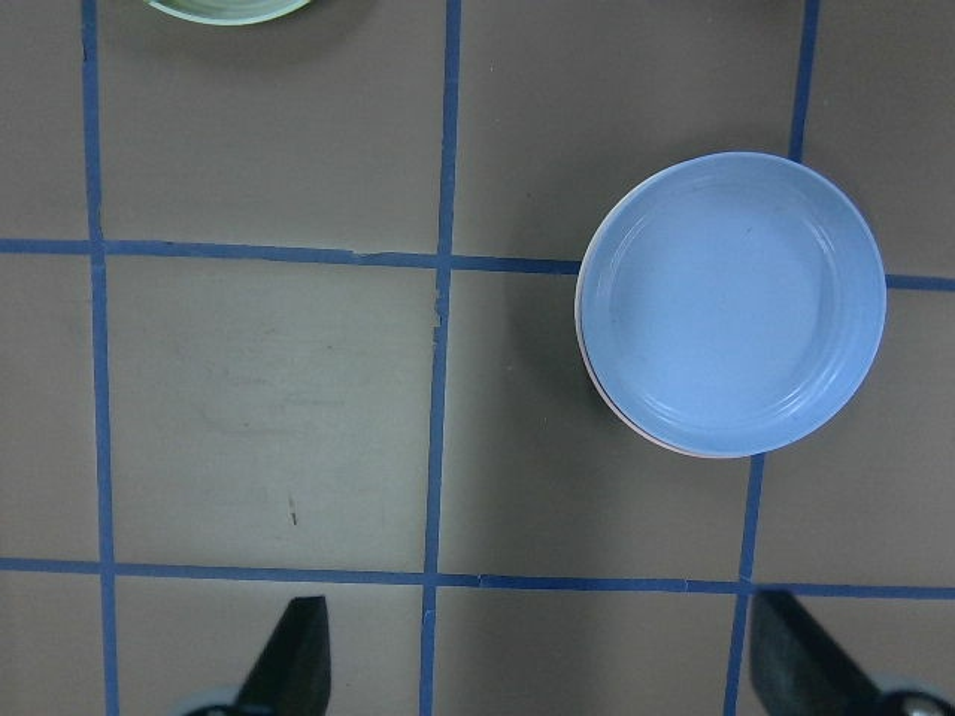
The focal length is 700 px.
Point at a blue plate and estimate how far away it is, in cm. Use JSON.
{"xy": [731, 284], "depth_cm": 50.3}
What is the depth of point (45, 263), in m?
0.493
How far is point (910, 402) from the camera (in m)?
0.531
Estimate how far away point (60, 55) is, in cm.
46.8
